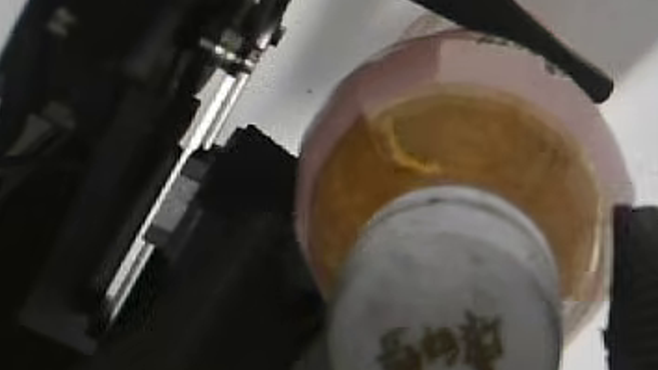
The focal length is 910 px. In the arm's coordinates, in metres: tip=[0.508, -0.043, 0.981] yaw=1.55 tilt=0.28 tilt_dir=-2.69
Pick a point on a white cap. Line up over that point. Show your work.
White cap: at (445, 318)
Going straight down, the gripper lands at: (449, 280)
Offset right in the image ≈ 0.001 m
Offset up in the image ≈ 0.003 m
Image right, in the arm's axes = (cos(yaw), sin(yaw)) = (cos(1.55), sin(1.55)) = (0.021, 1.000)
Image up, in the arm's axes = (-sin(yaw), cos(yaw)) = (-1.000, 0.021)
Move = offset right × image right + offset up × image up = 0.001 × (0.021, 1.000) + 0.003 × (-1.000, 0.021) = (-0.003, 0.001) m
Goal = tip + move = (0.508, -0.043) + (-0.003, 0.001) = (0.505, -0.042) m
Distance to move = √((-0.003)² + 0.001²) = 0.003 m
Lined up already (within 0.02 m)? 0.003 < 0.02, so yes
